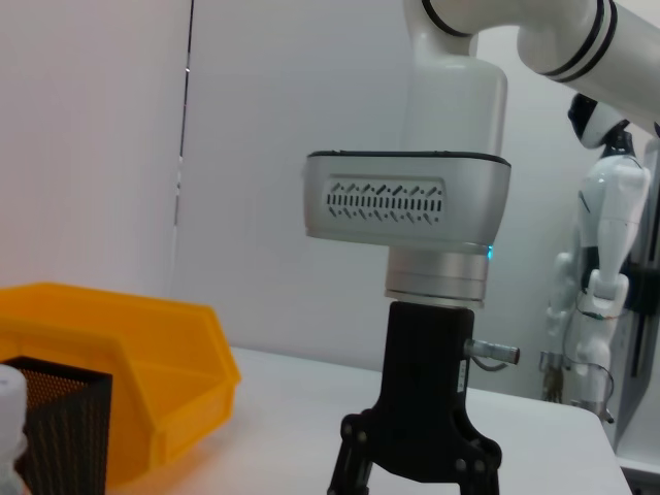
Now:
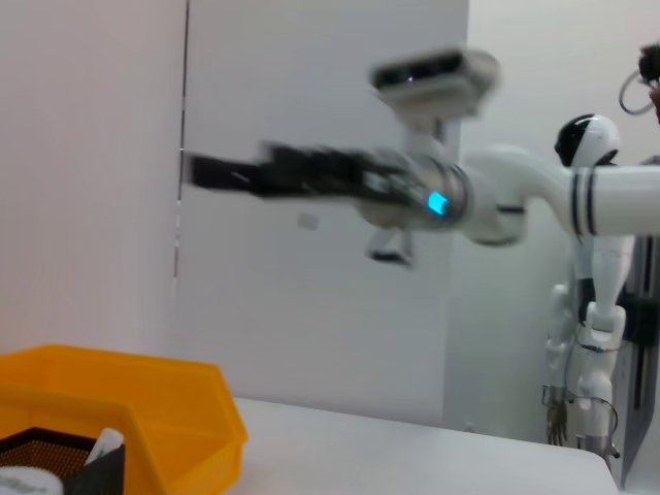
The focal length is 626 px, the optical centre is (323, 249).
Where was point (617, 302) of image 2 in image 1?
[620, 271]
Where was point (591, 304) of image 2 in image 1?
[594, 272]
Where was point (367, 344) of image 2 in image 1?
[365, 298]
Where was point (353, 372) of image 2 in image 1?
[350, 325]
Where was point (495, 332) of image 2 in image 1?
[496, 298]
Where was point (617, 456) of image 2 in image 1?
[611, 421]
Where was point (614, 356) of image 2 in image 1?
[614, 323]
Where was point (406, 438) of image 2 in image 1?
hidden
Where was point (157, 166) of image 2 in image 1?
[157, 109]
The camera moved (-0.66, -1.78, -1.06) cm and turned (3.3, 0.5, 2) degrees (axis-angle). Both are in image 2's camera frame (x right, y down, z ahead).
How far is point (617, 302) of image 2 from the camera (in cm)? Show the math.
Match in image 1: (620, 271)
Lens distortion: small
With the camera's turn undone = (620, 271) rotated by (-3.3, -0.5, -2) degrees = (615, 297)
Parallax in y = 297 − 302 = -5 px, too small to triangulate
Depth ≈ 191.8 cm
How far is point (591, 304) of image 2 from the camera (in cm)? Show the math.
Match in image 1: (594, 272)
Lens distortion: small
With the camera's turn undone = (594, 272) rotated by (-3.3, -0.5, -2) degrees = (590, 299)
Parallax in y = 299 − 304 = -5 px, too small to triangulate
Depth ≈ 184.1 cm
